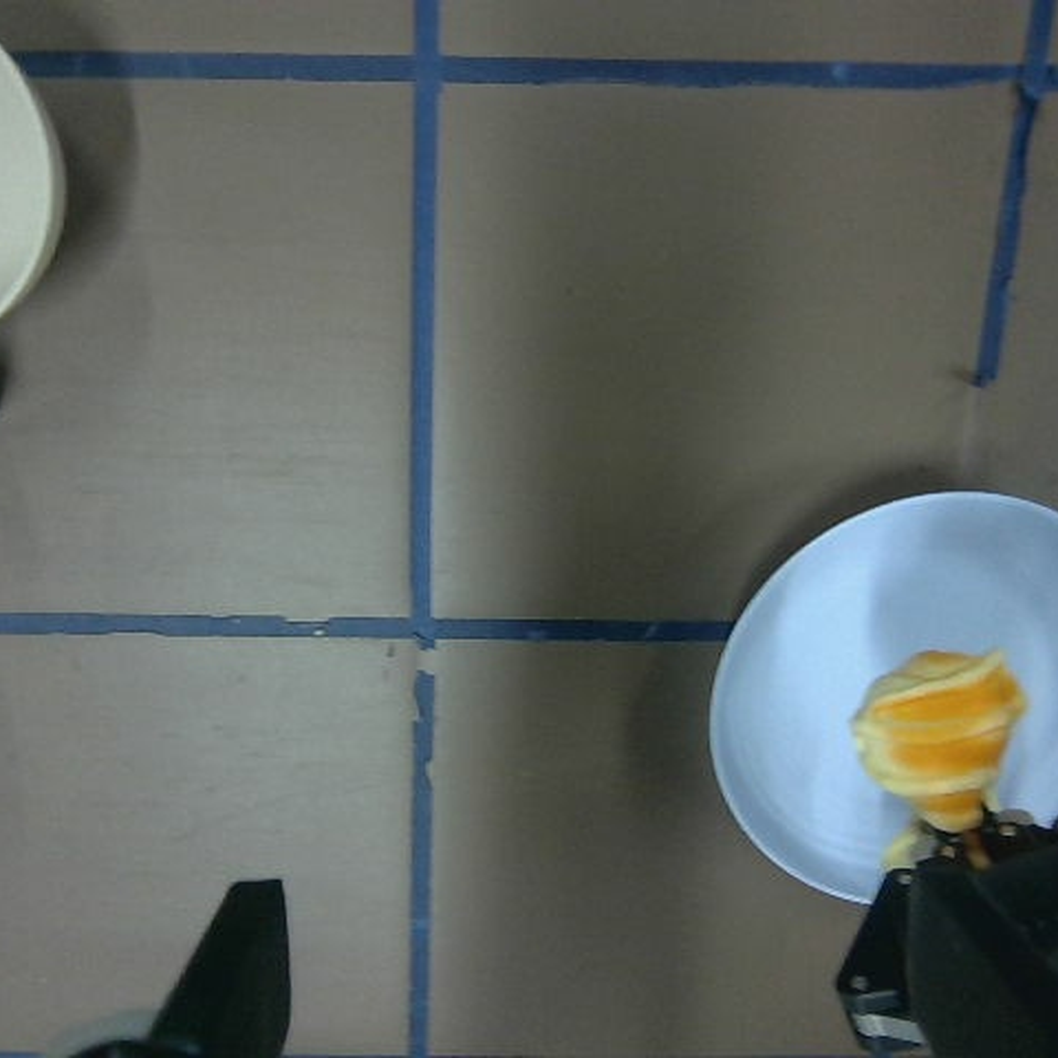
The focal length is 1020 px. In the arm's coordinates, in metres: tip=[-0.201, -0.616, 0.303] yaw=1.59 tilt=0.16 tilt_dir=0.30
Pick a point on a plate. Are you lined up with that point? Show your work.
Plate: pixel (942, 571)
Where the gripper would land: (508, 486)
Gap right in the picture ≈ 0.202 m
Gap up in the picture ≈ -0.045 m
Picture right, in the arm's axes = (cos(yaw), sin(yaw)) = (cos(1.59), sin(1.59)) = (-0.019, 1.000)
Picture up, in the arm's axes = (-sin(yaw), cos(yaw)) = (-1.000, -0.019)
Move = gap right * picture right + gap up * picture up = 0.202 * (-0.019, 1.000) + (-0.045) * (-1.000, -0.019) = (0.041, 0.203) m
Target = tip + move = (-0.201, -0.616) + (0.041, 0.203) = (-0.160, -0.413) m
Distance to move = sqrt(0.041^2 + 0.203^2) = 0.207 m
Lined up (within 0.02 m)? 0.207 >= 0.02, so no
